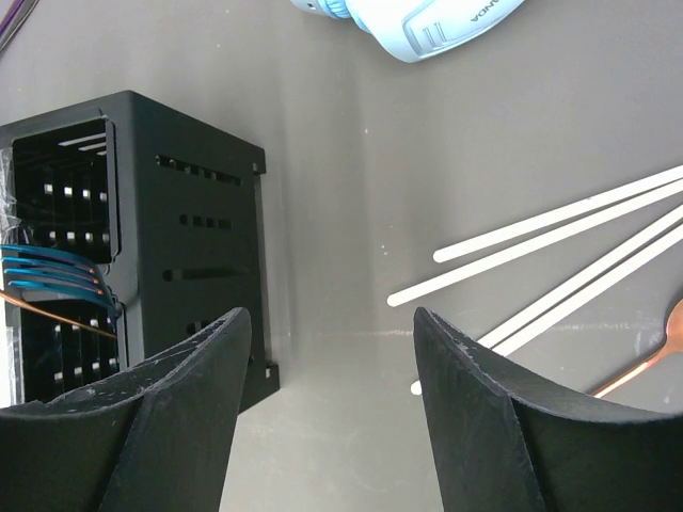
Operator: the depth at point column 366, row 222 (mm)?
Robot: 300mm.
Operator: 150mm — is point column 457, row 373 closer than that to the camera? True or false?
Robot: True.
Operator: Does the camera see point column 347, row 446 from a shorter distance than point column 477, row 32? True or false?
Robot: False.
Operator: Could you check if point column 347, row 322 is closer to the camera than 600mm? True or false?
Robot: True.
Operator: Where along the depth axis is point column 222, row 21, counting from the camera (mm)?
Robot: 341mm.
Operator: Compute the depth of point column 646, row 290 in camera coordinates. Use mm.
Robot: 240mm.
